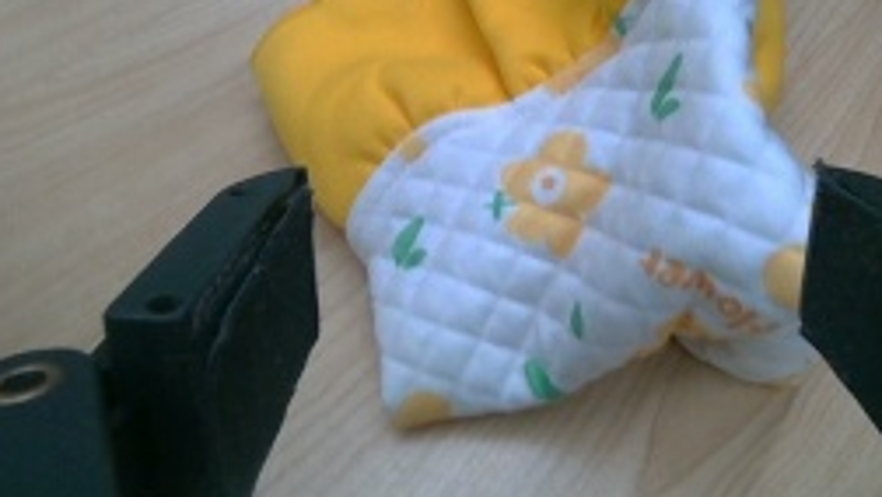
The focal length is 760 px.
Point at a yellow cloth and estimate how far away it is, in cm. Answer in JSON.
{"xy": [442, 29], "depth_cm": 23.2}
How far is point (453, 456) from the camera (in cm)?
18.7
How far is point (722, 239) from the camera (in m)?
0.158
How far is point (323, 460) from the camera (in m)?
0.186
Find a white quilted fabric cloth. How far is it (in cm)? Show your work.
Location: (579, 222)
Edges: (355, 207), (790, 154)
Apparent size = √((790 − 355)² + (207 − 154)²) = 438 px
Real size ≈ 11.0 cm
Depth = focal length × real size / apparent size = 760 × 11.0 / 438 = 19.1 cm
